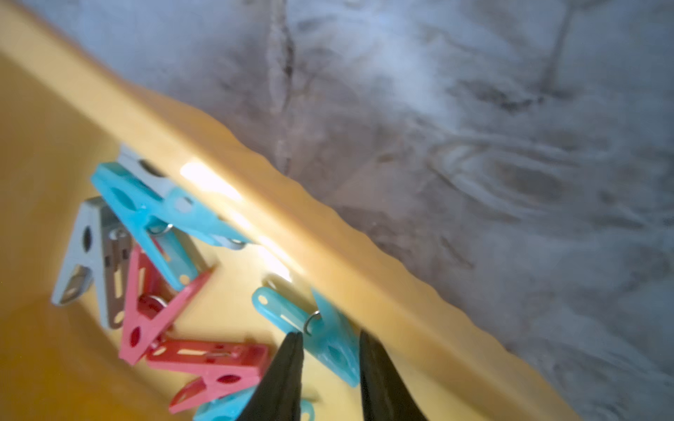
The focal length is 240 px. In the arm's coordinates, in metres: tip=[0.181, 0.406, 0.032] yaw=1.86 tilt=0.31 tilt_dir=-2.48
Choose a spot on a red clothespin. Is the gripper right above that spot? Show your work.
Red clothespin: pixel (228, 366)
Going straight down, the gripper lands at: (333, 344)
Offset right in the image ≈ -0.045 m
Offset up in the image ≈ -0.013 m
Image right, in the arm's axes = (cos(yaw), sin(yaw)) = (cos(1.86), sin(1.86)) = (-0.285, 0.958)
Image up, in the arm's axes = (-sin(yaw), cos(yaw)) = (-0.958, -0.285)
Move = offset right * image right + offset up * image up = -0.045 * (-0.285, 0.958) + (-0.013) * (-0.958, -0.285) = (0.025, -0.039) m
Goal = tip + move = (0.181, 0.406) + (0.025, -0.039) = (0.206, 0.367) m
Distance to move = sqrt(0.025^2 + (-0.039)^2) = 0.046 m
Lined up (within 0.02 m)? 0.046 >= 0.02, so no
